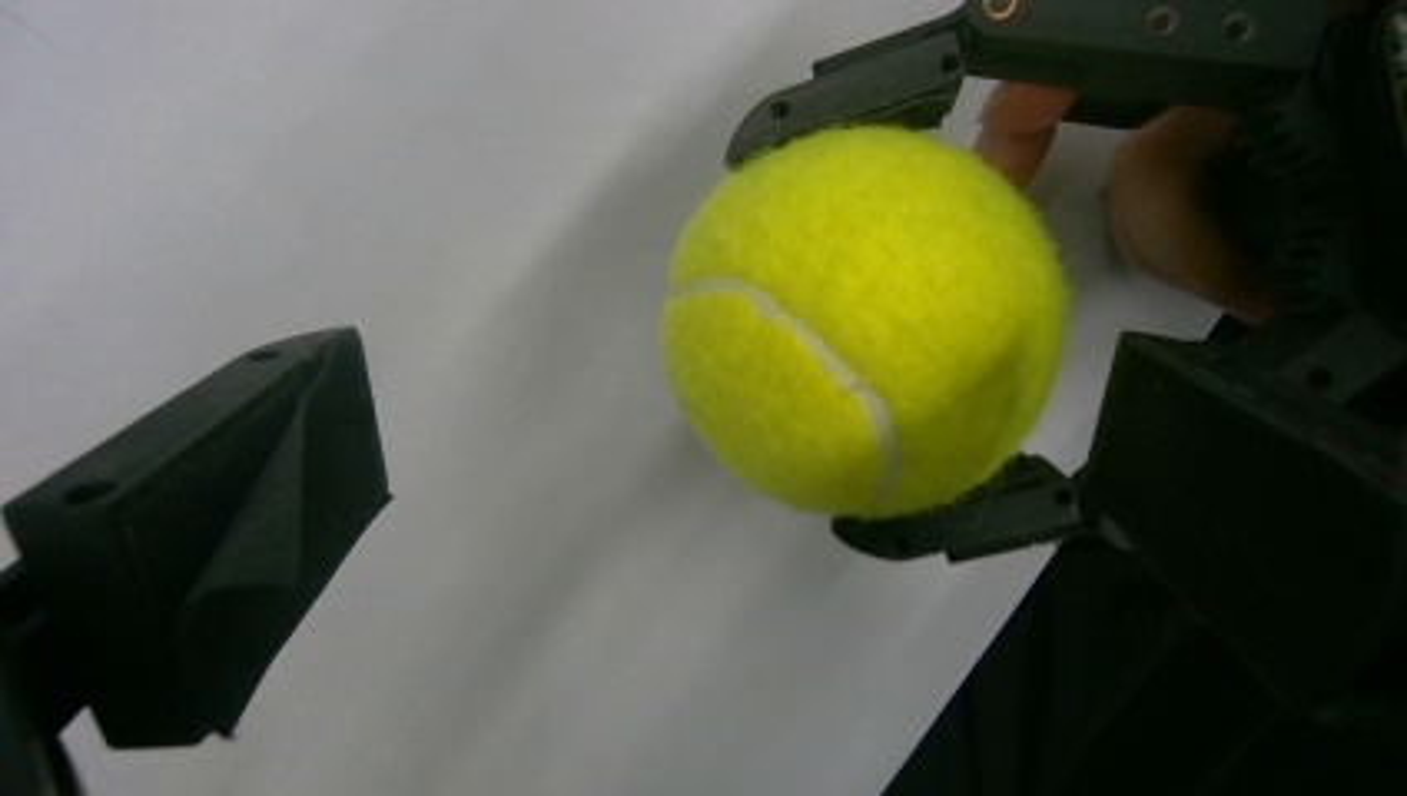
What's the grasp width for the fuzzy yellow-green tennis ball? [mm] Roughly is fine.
Approx. 61 millimetres
